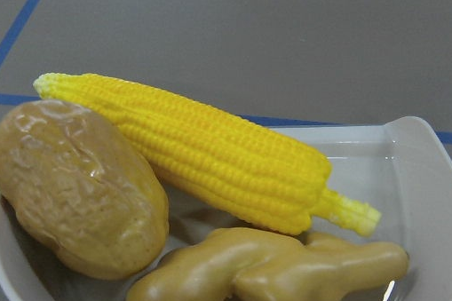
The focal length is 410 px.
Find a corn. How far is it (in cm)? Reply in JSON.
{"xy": [246, 170], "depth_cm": 19.2}
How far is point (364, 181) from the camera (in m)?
0.25
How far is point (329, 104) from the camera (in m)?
0.29
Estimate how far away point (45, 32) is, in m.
0.33
